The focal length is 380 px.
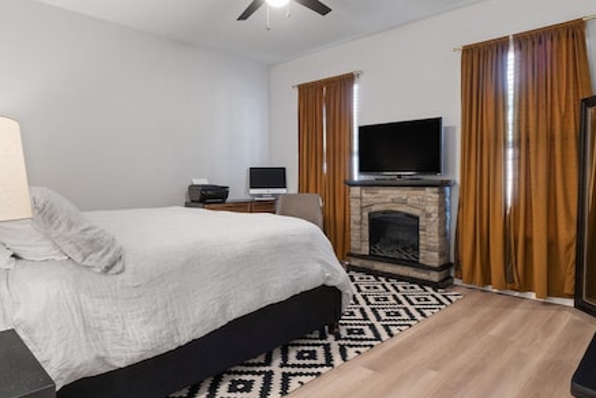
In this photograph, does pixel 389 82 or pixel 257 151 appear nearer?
pixel 389 82

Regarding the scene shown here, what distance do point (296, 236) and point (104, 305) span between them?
124 cm

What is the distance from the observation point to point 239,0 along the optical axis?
11.4 ft

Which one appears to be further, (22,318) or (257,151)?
(257,151)

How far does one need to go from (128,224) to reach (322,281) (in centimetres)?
138

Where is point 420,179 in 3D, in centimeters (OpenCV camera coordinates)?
(131, -22, 414)

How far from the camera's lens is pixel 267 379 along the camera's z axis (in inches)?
83.9

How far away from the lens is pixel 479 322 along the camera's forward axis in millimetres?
3003

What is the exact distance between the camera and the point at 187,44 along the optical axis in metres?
4.60

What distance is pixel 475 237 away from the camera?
3.83m

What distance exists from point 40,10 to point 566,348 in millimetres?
5096

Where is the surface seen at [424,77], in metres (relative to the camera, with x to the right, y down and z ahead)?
(1.37, -1.34, 4.14)

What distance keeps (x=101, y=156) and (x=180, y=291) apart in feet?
8.97

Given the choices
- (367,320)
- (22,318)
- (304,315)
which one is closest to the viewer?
(22,318)

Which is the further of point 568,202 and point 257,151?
point 257,151

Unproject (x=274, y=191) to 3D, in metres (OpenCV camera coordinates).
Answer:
(-0.34, -0.11, 5.31)

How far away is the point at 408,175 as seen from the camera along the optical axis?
4.19 m

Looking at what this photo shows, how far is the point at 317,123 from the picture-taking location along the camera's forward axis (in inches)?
199

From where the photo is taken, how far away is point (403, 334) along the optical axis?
276 centimetres

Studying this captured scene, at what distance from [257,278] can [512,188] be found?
2.71 m

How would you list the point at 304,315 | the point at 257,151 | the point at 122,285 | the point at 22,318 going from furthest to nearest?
1. the point at 257,151
2. the point at 304,315
3. the point at 122,285
4. the point at 22,318

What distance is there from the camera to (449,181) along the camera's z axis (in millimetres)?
3888

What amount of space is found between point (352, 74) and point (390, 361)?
134 inches
